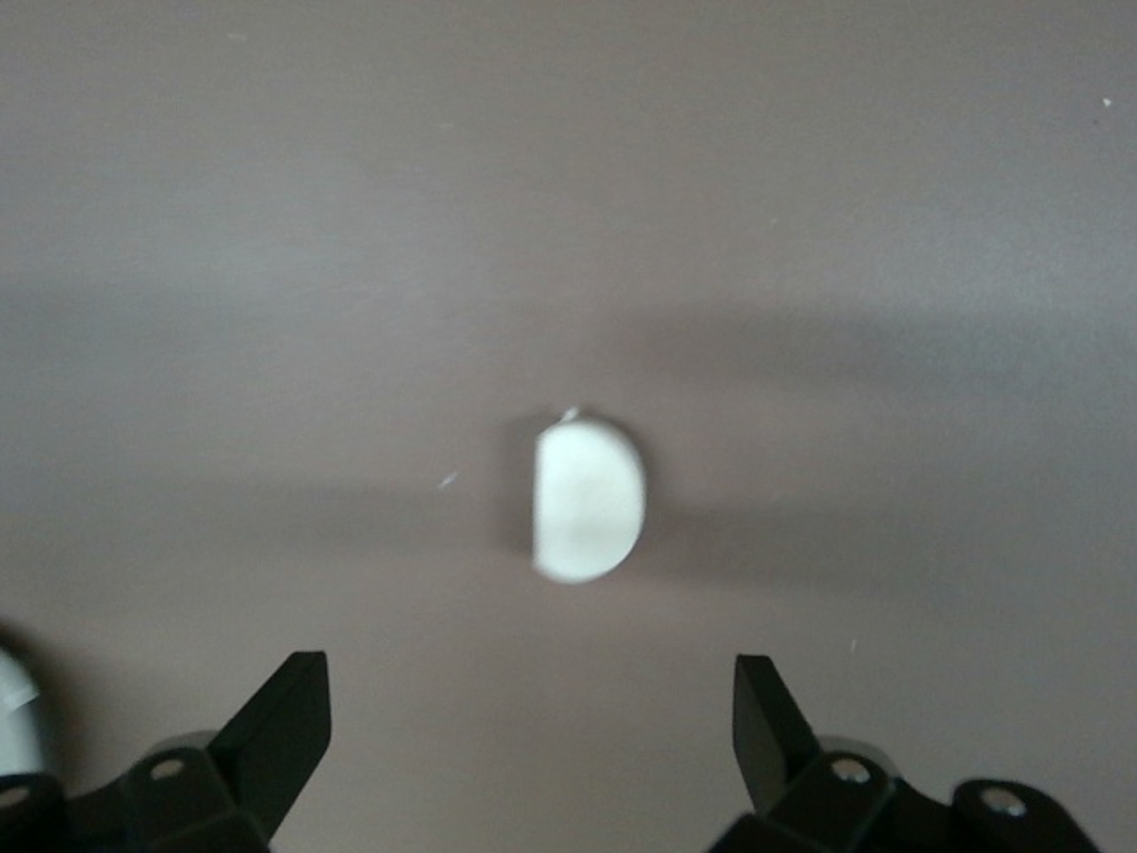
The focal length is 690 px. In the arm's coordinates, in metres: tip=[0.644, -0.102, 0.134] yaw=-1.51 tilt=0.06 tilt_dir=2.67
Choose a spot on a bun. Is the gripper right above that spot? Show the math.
Bun: at (587, 496)
Spot straight below the gripper: (557, 548)
Error right in the picture ≈ 0.013 m
Error up in the picture ≈ 0.021 m
Picture right, in the arm's axes = (cos(yaw), sin(yaw)) = (cos(-1.51), sin(-1.51)) = (0.061, -0.998)
Picture up, in the arm's axes = (-sin(yaw), cos(yaw)) = (0.998, 0.061)
Move = error right × picture right + error up × picture up = 0.013 × (0.061, -0.998) + 0.021 × (0.998, 0.061) = (0.022, -0.012) m
Target = tip + move = (0.644, -0.102) + (0.022, -0.012) = (0.666, -0.114) m
Length of the move = √(0.022² + (-0.012)²) = 0.025 m
Lined up (within 0.02 m)? 0.025 ≥ 0.02, so no
